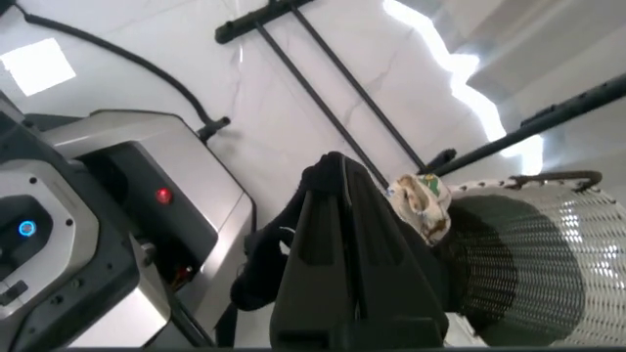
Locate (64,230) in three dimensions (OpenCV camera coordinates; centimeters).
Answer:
(-26.0, 5.8, 33.2)

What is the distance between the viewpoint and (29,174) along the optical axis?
33.3 cm

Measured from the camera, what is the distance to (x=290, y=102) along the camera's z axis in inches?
38.13

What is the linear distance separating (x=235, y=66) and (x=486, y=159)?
857 millimetres

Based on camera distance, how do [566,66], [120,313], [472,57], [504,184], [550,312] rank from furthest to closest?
[472,57] → [566,66] → [550,312] → [504,184] → [120,313]

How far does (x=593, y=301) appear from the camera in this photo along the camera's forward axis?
64.0 centimetres

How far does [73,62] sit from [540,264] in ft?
4.279

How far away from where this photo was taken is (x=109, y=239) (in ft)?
1.156

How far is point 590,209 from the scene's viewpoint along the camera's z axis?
577 millimetres

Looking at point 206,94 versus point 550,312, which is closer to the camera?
point 550,312

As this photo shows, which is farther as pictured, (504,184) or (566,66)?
(566,66)

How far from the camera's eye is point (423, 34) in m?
1.102

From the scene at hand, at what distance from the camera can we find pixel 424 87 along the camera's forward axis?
106.1 cm

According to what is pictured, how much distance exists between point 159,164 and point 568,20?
1059 millimetres

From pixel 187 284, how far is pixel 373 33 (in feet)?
3.132

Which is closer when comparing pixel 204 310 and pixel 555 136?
pixel 204 310

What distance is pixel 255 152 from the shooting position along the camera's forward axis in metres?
0.908

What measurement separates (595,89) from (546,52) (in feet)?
1.838

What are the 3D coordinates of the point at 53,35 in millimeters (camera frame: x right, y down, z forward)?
(-698, -383, 853)

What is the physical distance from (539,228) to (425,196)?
1.522 ft

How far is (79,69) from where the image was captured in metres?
0.849

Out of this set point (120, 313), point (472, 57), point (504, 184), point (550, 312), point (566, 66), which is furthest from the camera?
point (472, 57)

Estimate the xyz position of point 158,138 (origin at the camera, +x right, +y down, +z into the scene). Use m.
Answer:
(-0.290, -0.072, 0.610)
